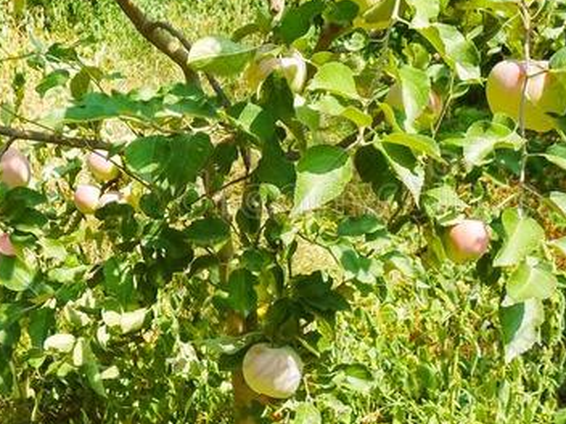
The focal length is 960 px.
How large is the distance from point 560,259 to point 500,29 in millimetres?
1870

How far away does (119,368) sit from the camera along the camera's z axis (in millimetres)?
1767

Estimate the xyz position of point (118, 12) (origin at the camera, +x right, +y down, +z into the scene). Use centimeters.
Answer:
(-81, -99, 479)

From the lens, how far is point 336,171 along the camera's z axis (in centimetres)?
76

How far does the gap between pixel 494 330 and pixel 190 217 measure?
44.6 inches

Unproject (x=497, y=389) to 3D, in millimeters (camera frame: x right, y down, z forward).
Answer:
(425, 353, 1894)

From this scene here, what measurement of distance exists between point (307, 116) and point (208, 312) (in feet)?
4.34

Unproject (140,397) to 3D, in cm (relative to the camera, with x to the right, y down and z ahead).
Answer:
(-26, 34, 179)

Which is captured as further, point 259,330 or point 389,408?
point 389,408

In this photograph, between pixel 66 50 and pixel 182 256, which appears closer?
pixel 182 256

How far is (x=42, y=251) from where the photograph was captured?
147cm

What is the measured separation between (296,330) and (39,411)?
1029 mm

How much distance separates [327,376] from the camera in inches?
53.1

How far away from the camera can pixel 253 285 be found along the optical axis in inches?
44.1

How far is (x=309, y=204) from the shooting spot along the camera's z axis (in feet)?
2.42

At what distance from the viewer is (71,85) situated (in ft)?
4.60

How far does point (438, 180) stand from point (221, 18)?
3.67m

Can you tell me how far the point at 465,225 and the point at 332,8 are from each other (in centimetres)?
27

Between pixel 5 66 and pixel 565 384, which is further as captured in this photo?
pixel 5 66

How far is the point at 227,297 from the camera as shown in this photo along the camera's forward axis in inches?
44.7

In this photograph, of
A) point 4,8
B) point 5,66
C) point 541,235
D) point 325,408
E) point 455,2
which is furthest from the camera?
point 4,8

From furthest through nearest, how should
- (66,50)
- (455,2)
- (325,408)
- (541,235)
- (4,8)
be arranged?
(4,8) → (325,408) → (66,50) → (455,2) → (541,235)

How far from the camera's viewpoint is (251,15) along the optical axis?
4.85m
